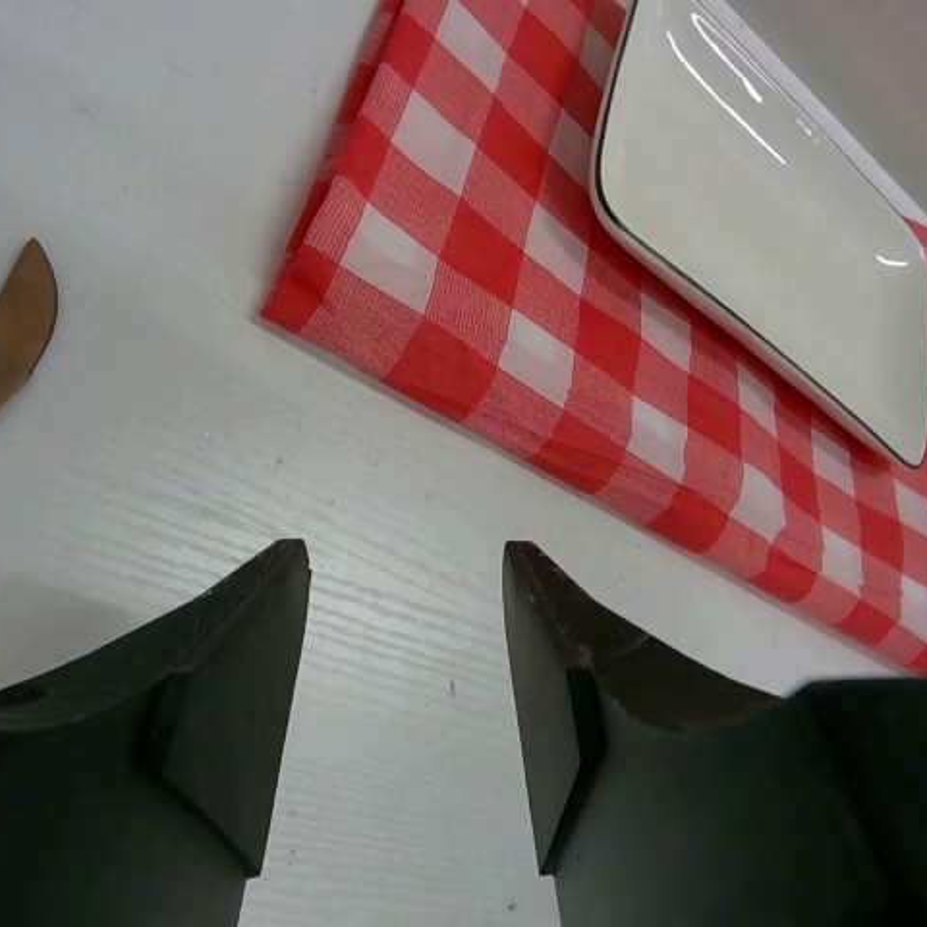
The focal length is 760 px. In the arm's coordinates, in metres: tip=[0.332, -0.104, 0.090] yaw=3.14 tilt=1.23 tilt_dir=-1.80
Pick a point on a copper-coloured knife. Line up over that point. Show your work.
Copper-coloured knife: pixel (12, 338)
Where the gripper would land: (264, 598)
Offset right in the picture: about -0.074 m
Offset up in the picture: about 0.062 m
Picture right, in the arm's axes = (cos(yaw), sin(yaw)) = (cos(3.14), sin(3.14)) = (-1.000, 0.002)
Picture up, in the arm's axes = (-sin(yaw), cos(yaw)) = (-0.002, -1.000)
Move = offset right * picture right + offset up * picture up = -0.074 * (-1.000, 0.002) + 0.062 * (-0.002, -1.000) = (0.074, -0.062) m
Target = tip + move = (0.332, -0.104) + (0.074, -0.062) = (0.406, -0.166) m
Length of the move = sqrt(0.074^2 + (-0.062)^2) = 0.097 m
Lined up to begin with (within 0.02 m)? 0.097 >= 0.02, so no
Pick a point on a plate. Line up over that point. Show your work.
Plate: pixel (721, 184)
Where the gripper would land: (264, 598)
Offset right in the picture: about 0.222 m
Offset up in the picture: about 0.219 m
Picture right, in the arm's axes = (cos(yaw), sin(yaw)) = (cos(3.14), sin(3.14)) = (-1.000, 0.002)
Picture up, in the arm's axes = (-sin(yaw), cos(yaw)) = (-0.002, -1.000)
Move = offset right * picture right + offset up * picture up = 0.222 * (-1.000, 0.002) + 0.219 * (-0.002, -1.000) = (-0.222, -0.219) m
Target = tip + move = (0.332, -0.104) + (-0.222, -0.219) = (0.110, -0.323) m
Length of the move = sqrt((-0.222)^2 + (-0.219)^2) = 0.312 m
Lined up to begin with (within 0.02 m)? 0.312 >= 0.02, so no
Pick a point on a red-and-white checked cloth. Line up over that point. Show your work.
Red-and-white checked cloth: pixel (450, 265)
Where the gripper would land: (264, 598)
Offset right in the picture: about 0.051 m
Offset up in the picture: about 0.113 m
Picture right, in the arm's axes = (cos(yaw), sin(yaw)) = (cos(3.14), sin(3.14)) = (-1.000, 0.002)
Picture up, in the arm's axes = (-sin(yaw), cos(yaw)) = (-0.002, -1.000)
Move = offset right * picture right + offset up * picture up = 0.051 * (-1.000, 0.002) + 0.113 * (-0.002, -1.000) = (-0.051, -0.113) m
Target = tip + move = (0.332, -0.104) + (-0.051, -0.113) = (0.281, -0.217) m
Length of the move = sqrt((-0.051)^2 + (-0.113)^2) = 0.124 m
Lined up to begin with (within 0.02 m)? 0.124 >= 0.02, so no
